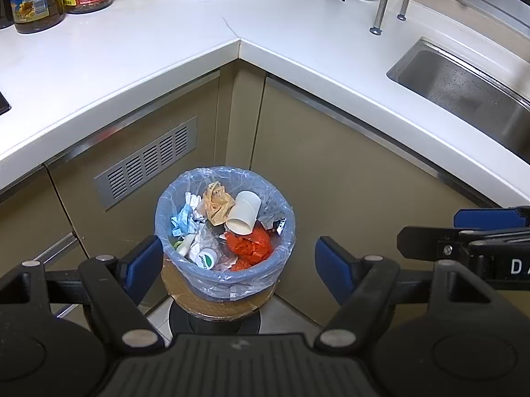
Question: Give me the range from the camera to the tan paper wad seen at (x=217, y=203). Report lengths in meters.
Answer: It's roughly 0.607 meters from the lens.

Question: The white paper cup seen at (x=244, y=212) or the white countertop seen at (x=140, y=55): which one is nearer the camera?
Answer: The white countertop is closest.

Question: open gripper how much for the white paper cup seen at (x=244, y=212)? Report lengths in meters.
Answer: About 0.050 meters.

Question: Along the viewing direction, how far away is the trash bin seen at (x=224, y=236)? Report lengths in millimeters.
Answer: Around 572 millimeters.

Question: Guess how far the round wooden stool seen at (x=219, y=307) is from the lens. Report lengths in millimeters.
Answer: Its depth is about 625 millimeters.

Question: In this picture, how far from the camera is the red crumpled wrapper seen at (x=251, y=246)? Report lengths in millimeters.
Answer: Roughly 560 millimeters from the viewpoint.

